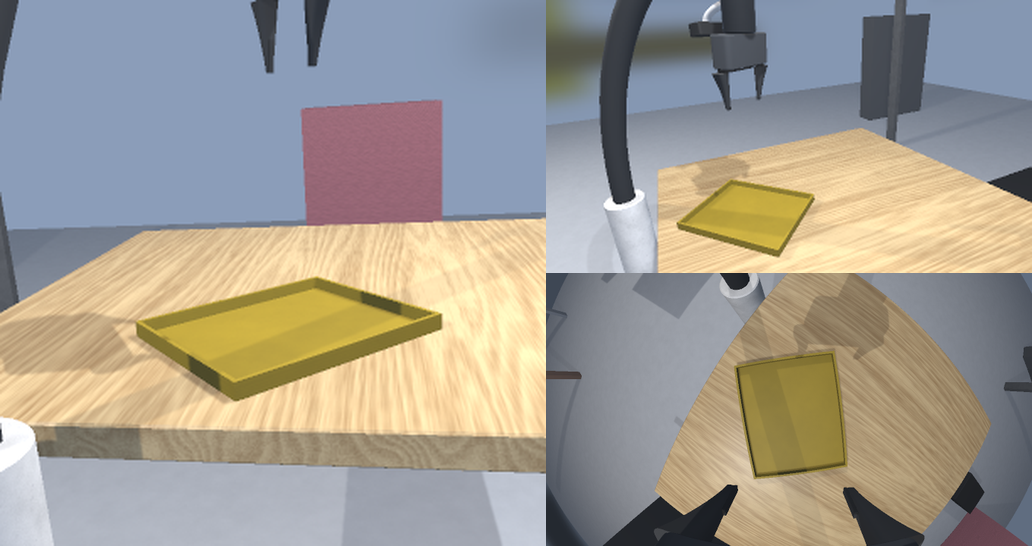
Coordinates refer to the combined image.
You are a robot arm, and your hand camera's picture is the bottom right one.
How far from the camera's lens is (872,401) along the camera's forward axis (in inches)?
14.67

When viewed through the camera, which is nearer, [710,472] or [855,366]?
[855,366]

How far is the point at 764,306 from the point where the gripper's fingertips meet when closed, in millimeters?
362

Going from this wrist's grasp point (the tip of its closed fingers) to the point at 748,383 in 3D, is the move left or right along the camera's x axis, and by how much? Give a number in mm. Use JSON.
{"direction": "left", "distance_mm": 81}

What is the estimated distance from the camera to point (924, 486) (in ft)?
1.284

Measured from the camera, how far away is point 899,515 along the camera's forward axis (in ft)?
1.315

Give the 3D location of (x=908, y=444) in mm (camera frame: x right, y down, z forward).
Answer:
(280, 83, 381)

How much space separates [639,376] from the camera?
3.563 feet

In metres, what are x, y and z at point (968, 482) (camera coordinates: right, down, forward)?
(1.326, 0.538, 0.881)

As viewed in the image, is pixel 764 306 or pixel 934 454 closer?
pixel 764 306

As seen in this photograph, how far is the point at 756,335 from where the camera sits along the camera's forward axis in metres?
0.364

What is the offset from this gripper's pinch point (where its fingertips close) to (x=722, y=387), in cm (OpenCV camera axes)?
(-14.1, -10.6, 24.6)

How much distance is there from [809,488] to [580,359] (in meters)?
2.479

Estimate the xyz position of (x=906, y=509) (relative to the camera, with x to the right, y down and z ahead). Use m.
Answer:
(0.321, 0.273, 0.398)

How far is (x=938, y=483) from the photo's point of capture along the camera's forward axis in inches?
15.37

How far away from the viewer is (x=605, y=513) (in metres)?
1.253

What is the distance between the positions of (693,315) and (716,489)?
44.90 inches

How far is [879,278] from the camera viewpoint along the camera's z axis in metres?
0.989

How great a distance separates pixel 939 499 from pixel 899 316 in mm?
528

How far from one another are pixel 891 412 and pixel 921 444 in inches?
4.95

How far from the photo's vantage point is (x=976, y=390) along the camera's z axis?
41.15 inches

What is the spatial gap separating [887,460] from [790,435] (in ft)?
0.762

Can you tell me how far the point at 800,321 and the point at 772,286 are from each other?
0.895 metres

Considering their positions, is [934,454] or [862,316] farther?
[934,454]

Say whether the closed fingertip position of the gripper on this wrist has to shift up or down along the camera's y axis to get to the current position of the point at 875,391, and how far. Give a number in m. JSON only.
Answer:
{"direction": "up", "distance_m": 0.097}
